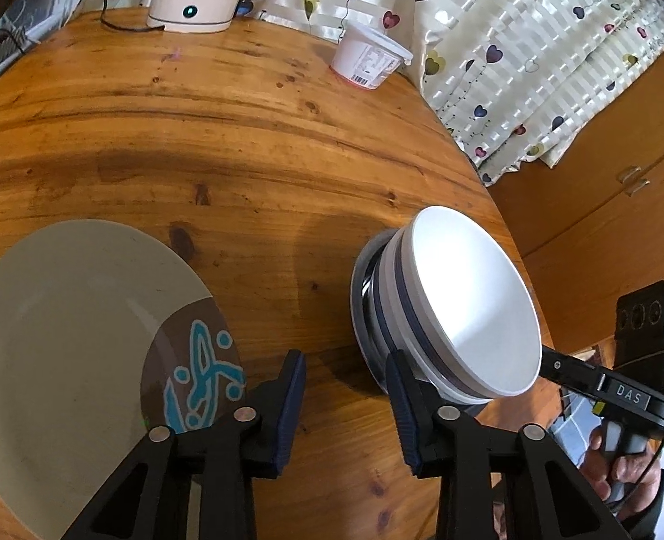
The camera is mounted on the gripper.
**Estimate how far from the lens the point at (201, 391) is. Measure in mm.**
97 millimetres

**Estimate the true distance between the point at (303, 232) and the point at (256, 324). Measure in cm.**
7.4 centimetres

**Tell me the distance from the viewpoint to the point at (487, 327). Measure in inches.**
6.0 inches

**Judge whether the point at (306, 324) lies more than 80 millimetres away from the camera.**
yes

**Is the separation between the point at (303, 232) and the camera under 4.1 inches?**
no

